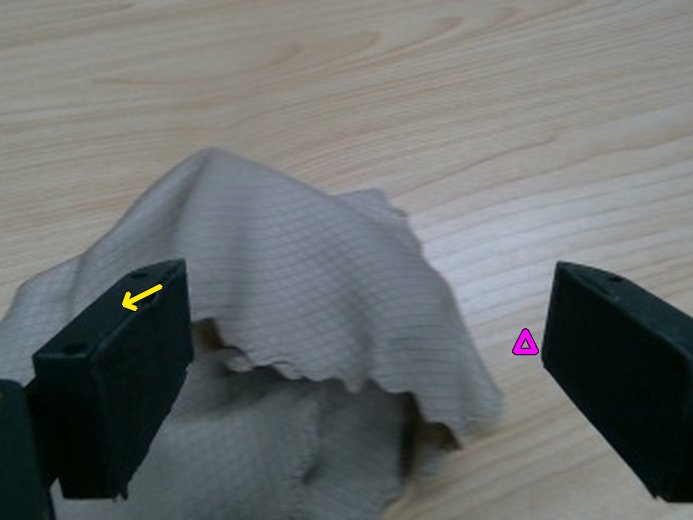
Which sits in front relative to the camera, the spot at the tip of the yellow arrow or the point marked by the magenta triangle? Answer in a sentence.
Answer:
It looks like the spot at the tip of the yellow arrow is nearer.
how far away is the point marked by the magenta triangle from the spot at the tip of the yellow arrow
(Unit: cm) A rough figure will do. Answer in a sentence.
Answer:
My estimate is 13 centimeters.
